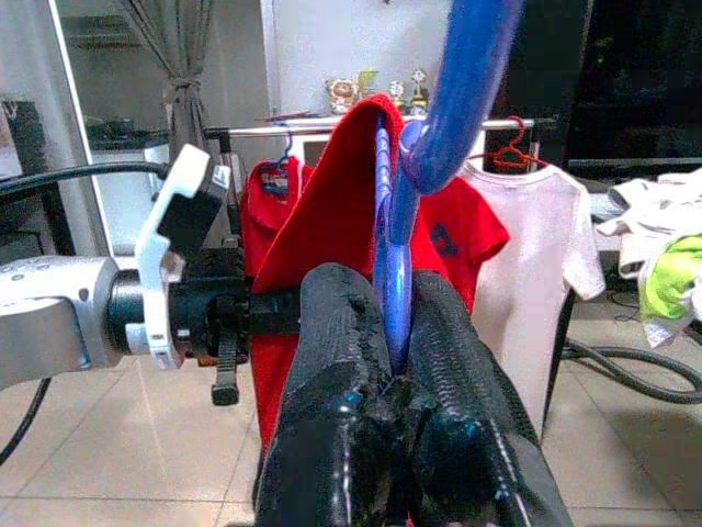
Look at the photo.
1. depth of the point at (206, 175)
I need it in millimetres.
Roughly 223 mm from the viewpoint.
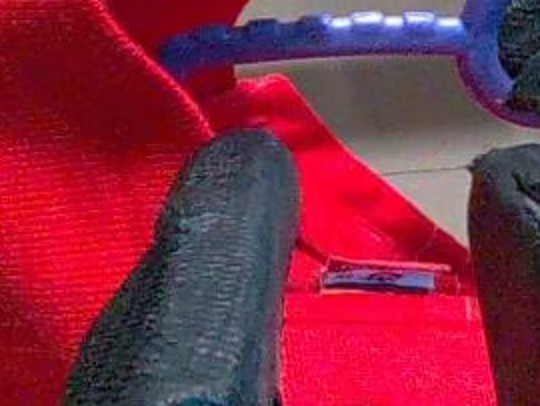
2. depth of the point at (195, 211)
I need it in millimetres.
Roughly 74 mm from the viewpoint.
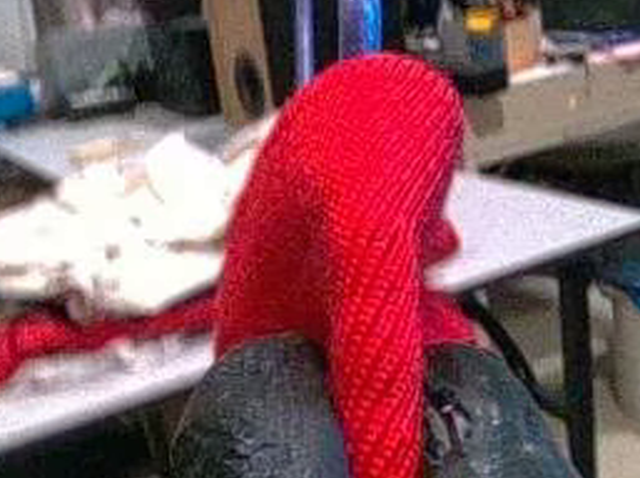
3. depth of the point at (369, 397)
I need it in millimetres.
Roughly 72 mm from the viewpoint.
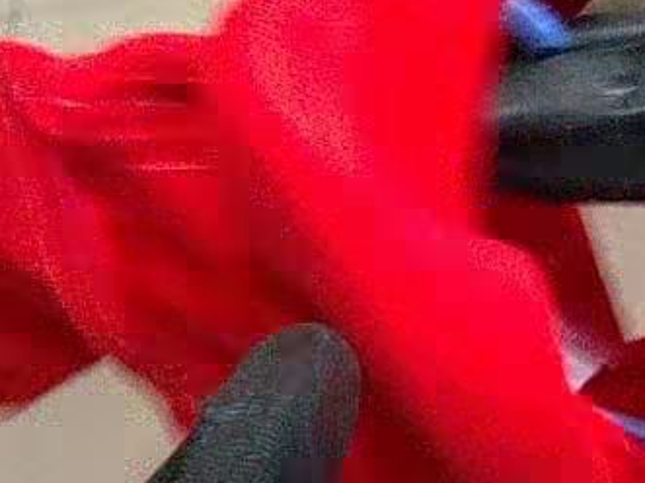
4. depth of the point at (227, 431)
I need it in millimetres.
Roughly 72 mm from the viewpoint.
